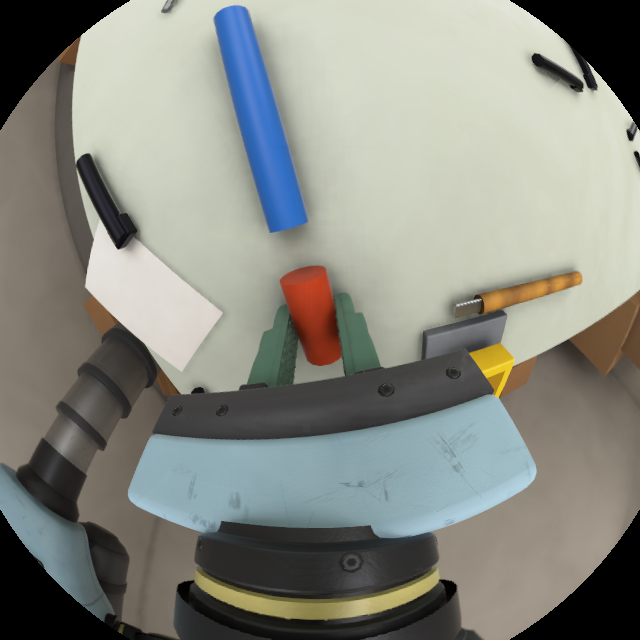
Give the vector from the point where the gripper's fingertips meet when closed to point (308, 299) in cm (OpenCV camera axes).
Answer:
(-0.3, -0.5, -3.4)

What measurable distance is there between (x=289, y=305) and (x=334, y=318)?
1.10 inches

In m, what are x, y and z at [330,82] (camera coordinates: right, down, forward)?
(0.006, -0.136, 0.076)

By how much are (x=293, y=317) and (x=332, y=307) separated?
0.024 m

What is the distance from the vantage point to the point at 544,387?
1.008 metres

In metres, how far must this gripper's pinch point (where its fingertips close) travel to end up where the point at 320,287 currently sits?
0.036

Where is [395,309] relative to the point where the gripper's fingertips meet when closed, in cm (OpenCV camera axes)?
(5.7, -0.2, 0.2)

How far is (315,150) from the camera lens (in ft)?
0.330

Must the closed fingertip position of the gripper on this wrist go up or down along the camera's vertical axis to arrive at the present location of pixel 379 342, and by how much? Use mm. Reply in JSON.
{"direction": "down", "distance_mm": 23}

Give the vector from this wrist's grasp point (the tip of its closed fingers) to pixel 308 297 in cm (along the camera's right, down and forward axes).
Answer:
(-0.3, -0.6, -3.4)

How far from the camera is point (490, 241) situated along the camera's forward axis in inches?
4.93

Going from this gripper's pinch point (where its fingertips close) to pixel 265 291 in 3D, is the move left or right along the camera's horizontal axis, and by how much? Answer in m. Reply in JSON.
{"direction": "left", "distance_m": 0.034}

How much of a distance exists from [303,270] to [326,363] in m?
0.060

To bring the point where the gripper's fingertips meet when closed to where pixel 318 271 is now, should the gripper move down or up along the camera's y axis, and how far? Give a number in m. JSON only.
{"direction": "up", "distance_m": 0.021}

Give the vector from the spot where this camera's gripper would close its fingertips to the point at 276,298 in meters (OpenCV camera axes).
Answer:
(-0.027, -0.009, -0.004)

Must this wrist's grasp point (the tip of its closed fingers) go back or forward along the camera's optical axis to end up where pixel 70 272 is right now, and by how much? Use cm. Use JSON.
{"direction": "forward", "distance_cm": 56.3}

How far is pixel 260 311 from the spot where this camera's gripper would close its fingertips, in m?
0.039

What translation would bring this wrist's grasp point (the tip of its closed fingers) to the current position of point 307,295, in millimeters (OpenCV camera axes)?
(-4, -7, -35)

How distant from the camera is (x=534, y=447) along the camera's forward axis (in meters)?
0.740

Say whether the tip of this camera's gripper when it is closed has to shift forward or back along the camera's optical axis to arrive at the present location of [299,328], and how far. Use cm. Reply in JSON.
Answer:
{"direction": "back", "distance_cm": 2.0}
